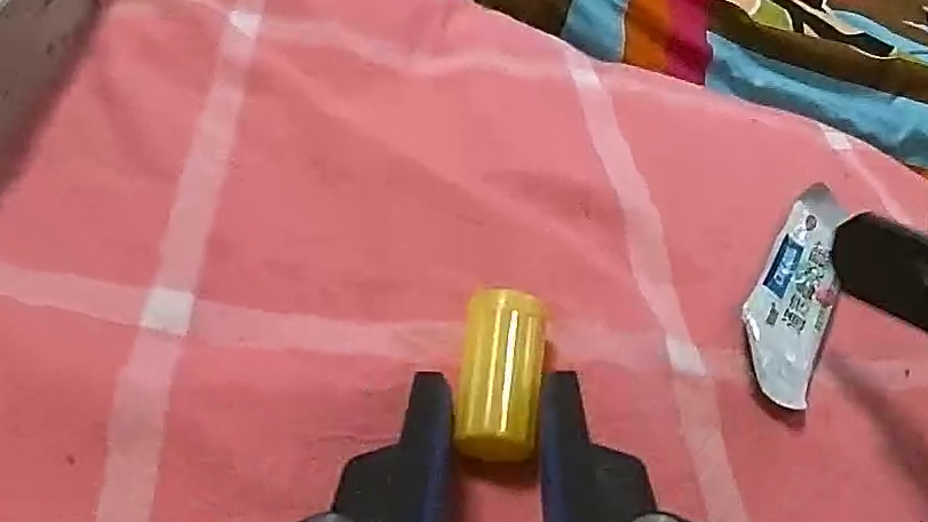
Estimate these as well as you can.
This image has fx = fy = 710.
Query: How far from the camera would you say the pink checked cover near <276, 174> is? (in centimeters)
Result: 15 cm
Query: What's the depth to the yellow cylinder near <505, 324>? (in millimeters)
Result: 123 mm
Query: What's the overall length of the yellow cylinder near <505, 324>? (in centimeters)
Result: 3 cm
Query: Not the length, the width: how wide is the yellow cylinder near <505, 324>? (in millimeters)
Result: 14 mm
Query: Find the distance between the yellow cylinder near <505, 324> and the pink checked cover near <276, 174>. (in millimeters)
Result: 66 mm
